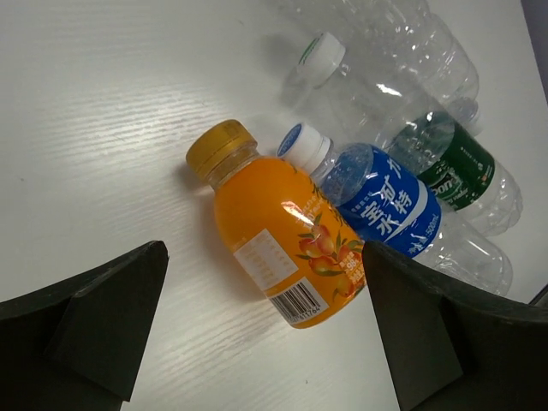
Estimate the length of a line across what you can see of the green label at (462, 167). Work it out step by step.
Real size: about 4.9 cm
Edge pixels: (441, 198), (479, 144)
Apparent size = sqrt((479 - 441)^2 + (198 - 144)^2) = 66 px
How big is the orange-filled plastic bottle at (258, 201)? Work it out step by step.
Real size: about 11.5 cm
Edge pixels: (204, 135), (344, 306)
Apparent size = sqrt((344 - 204)^2 + (306 - 135)^2) = 221 px
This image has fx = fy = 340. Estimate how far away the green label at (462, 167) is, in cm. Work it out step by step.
Distance from the camera = focal length * real size / apparent size = 340 * 4.9 / 66 = 25.2 cm
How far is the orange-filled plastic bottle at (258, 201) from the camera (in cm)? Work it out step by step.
Distance from the camera = focal length * real size / apparent size = 340 * 11.5 / 221 = 17.7 cm
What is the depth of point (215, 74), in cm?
22.0
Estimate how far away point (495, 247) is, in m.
0.265
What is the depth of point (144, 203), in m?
0.193
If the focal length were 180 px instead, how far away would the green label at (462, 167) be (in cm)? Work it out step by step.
Distance from the camera = focal length * real size / apparent size = 180 * 4.9 / 66 = 13.4 cm
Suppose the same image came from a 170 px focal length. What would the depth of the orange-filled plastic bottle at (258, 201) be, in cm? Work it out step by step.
Distance from the camera = focal length * real size / apparent size = 170 * 11.5 / 221 = 8.8 cm
